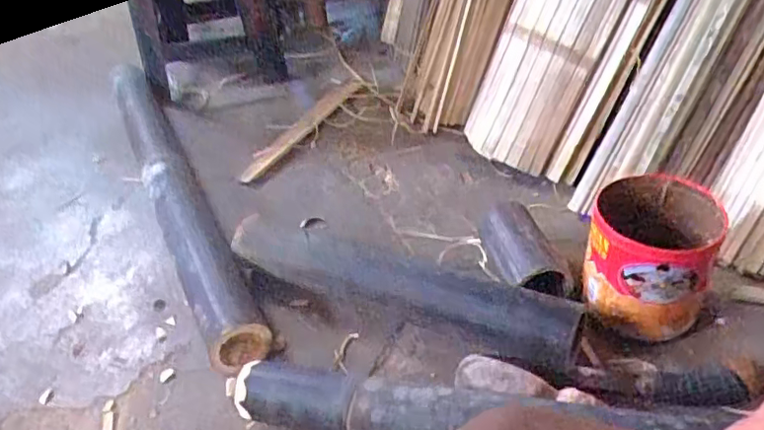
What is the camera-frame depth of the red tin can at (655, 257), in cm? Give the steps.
Opposite edges: (655, 173), (655, 341)
Physical span parallel to the image plane ≈ 21.3 cm
Span in the image = 341 − 173 = 168 px
Focal length ≈ 580 px
Depth = focal length × physical span ÷ span in the image = 580 × 21.3 ÷ 168 = 73.5 cm
